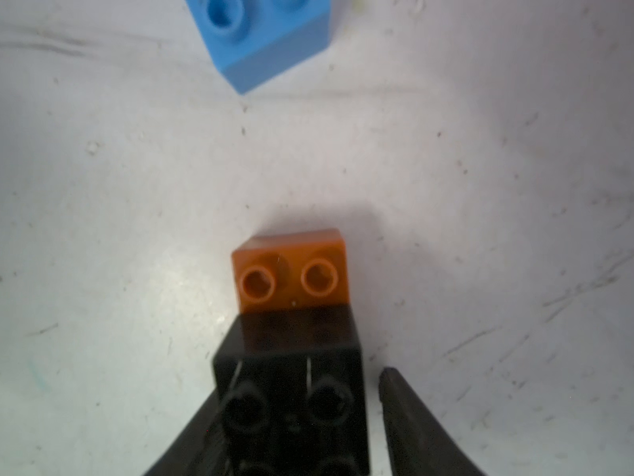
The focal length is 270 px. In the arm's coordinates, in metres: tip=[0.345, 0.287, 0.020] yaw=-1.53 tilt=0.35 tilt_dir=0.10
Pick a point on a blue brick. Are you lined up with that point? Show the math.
Blue brick: pixel (260, 35)
Spot straight below the gripper: (311, 377)
Gap right in the image ≈ -0.013 m
Gap up in the image ≈ 0.098 m
Image right, in the arm's axes = (cos(yaw), sin(yaw)) = (cos(-1.53), sin(-1.53)) = (0.041, -0.999)
Image up, in the arm's axes = (-sin(yaw), cos(yaw)) = (0.999, 0.041)
Move = gap right × image right + gap up × image up = -0.013 × (0.041, -0.999) + 0.098 × (0.999, 0.041) = (0.097, 0.017) m
New position = tip + move = (0.345, 0.287) + (0.097, 0.017) = (0.442, 0.304) m
Length of the move = √(0.097² + 0.017²) = 0.098 m
Lined up (within 0.02 m)? 0.098 ≥ 0.02, so no
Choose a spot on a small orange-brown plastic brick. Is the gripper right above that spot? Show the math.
Small orange-brown plastic brick: pixel (289, 270)
Spot straight below the gripper: (311, 377)
Gap right in the image ≈ -0.006 m
Gap up in the image ≈ 0.043 m
Image right, in the arm's axes = (cos(yaw), sin(yaw)) = (cos(-1.53), sin(-1.53)) = (0.041, -0.999)
Image up, in the arm's axes = (-sin(yaw), cos(yaw)) = (0.999, 0.041)
Move = gap right × image right + gap up × image up = -0.006 × (0.041, -0.999) + 0.043 × (0.999, 0.041) = (0.043, 0.008) m
New position = tip + move = (0.345, 0.287) + (0.043, 0.008) = (0.388, 0.295) m
Length of the move = √(0.043² + 0.008²) = 0.044 m
Lined up (within 0.02 m)? 0.044 ≥ 0.02, so no
